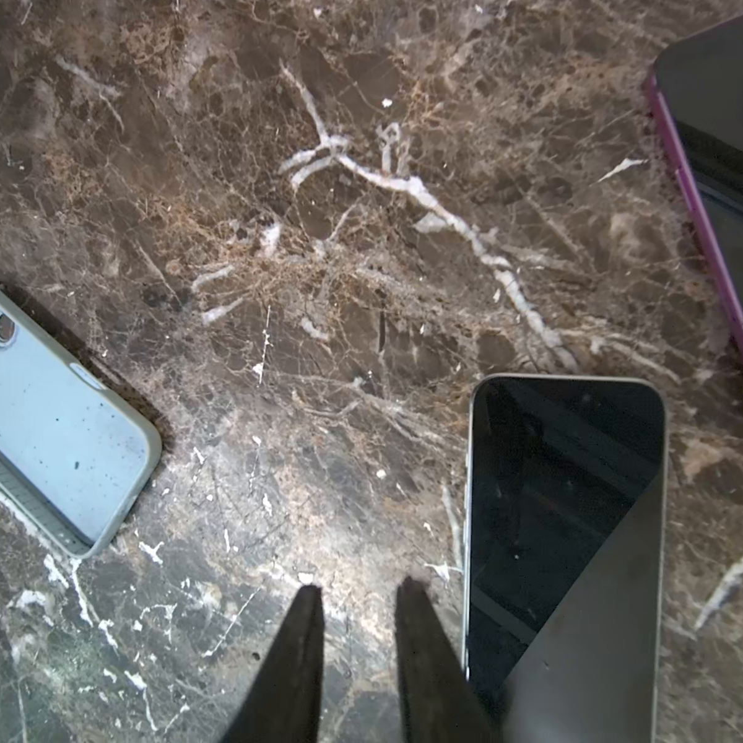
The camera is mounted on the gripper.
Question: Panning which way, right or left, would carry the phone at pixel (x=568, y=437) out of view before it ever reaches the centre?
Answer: Left

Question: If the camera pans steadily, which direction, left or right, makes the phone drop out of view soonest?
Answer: Left

